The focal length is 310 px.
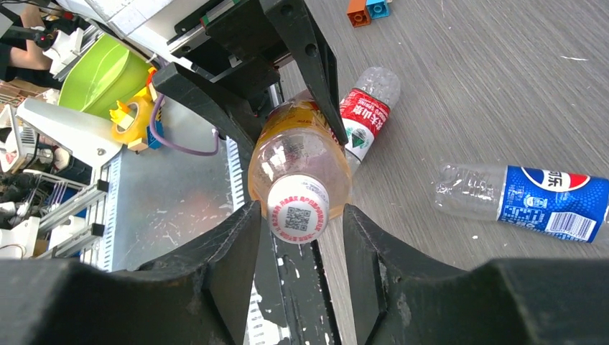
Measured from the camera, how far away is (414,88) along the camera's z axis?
44.9 centimetres

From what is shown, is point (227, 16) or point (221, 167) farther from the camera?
point (221, 167)

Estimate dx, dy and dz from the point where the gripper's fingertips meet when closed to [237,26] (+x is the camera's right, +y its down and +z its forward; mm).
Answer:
(-41, -110, 47)

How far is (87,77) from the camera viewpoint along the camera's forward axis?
0.991 metres

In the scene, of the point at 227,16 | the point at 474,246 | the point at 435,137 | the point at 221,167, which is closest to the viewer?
the point at 227,16

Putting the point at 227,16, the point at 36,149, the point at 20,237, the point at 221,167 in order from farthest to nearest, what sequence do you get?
the point at 36,149 > the point at 20,237 > the point at 221,167 > the point at 227,16

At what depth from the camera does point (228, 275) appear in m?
0.085

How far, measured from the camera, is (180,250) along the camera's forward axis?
8.7cm

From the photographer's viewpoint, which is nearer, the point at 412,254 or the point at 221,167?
the point at 412,254

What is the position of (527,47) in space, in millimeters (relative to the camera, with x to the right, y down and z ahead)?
(281, -160, 391)

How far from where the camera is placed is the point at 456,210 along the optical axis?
332mm

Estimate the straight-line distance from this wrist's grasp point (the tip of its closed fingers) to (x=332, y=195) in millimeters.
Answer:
25

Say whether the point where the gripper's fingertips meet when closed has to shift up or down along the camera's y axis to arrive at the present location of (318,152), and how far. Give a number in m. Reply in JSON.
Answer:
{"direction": "up", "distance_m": 0.028}

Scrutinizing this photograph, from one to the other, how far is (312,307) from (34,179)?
106.49 inches

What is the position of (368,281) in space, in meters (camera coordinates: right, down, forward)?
(0.017, 0.029, 0.083)

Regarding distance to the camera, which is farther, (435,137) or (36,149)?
(36,149)

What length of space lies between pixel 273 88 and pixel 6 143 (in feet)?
8.896

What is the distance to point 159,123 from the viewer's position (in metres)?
0.743

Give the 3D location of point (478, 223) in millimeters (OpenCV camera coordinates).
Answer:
(196, 57, 352)

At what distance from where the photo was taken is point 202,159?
62.7 cm

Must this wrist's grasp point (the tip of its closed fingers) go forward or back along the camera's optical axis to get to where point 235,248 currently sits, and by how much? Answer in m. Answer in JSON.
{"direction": "back", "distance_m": 0.056}

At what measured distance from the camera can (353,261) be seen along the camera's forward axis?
109mm

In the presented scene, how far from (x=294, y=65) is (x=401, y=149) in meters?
0.283

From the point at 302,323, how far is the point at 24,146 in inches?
109.79

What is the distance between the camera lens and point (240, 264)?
4.04 inches

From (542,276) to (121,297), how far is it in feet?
0.169

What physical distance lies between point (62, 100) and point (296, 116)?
1.066 m
